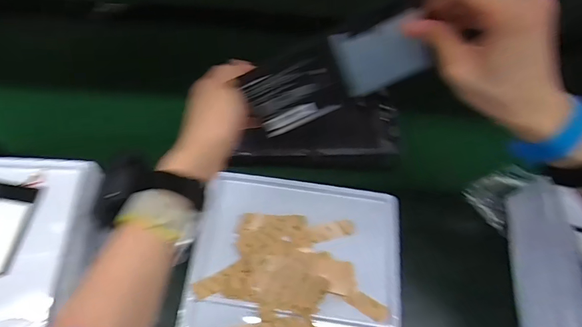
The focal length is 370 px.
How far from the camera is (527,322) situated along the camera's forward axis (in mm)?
449

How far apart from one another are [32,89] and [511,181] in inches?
31.51

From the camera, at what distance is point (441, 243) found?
1.770 feet

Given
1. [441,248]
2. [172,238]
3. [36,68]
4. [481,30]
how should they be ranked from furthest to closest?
[36,68]
[441,248]
[481,30]
[172,238]

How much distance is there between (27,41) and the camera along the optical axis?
647mm

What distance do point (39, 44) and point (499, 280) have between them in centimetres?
83.6

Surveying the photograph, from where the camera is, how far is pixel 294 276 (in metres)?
0.44

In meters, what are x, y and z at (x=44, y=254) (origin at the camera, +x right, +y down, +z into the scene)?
(-0.233, 0.086, 0.332)

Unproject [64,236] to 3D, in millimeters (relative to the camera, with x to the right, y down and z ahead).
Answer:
(-217, 70, 338)

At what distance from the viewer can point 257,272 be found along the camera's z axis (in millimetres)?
442

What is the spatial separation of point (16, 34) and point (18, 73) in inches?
2.82

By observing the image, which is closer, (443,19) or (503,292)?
(443,19)

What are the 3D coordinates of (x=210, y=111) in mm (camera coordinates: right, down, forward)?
(-72, -45, 322)

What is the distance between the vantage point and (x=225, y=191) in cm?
49.0

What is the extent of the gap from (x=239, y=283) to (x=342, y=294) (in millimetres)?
123

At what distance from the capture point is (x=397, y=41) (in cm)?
34.7

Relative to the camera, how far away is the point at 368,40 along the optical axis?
343mm

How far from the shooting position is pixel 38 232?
13.40 inches

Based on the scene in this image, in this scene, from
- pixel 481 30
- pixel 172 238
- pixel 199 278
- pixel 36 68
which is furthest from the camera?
pixel 36 68

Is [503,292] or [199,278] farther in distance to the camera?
[503,292]

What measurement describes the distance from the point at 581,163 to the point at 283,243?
0.30 metres

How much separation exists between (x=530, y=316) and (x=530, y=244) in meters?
0.08

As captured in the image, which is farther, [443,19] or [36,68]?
[36,68]
